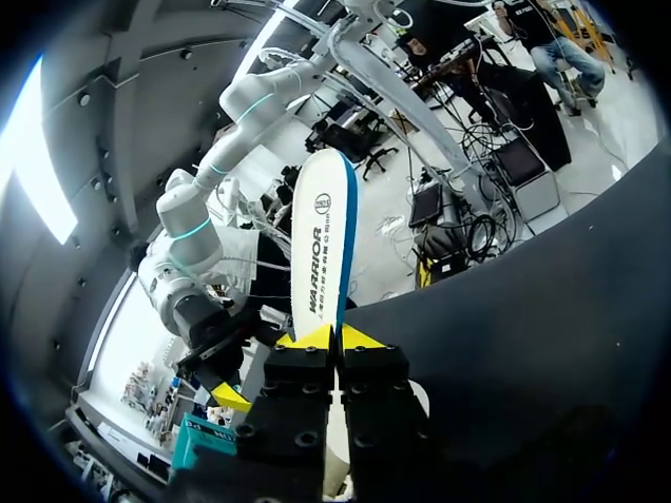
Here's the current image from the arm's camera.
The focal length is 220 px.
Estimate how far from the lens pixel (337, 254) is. 110 mm.
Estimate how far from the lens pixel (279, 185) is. 4830 mm.
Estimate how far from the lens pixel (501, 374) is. 134 mm.
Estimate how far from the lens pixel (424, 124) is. 724 mm.
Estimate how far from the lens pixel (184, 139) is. 3244 mm.
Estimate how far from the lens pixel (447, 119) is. 2153 mm.
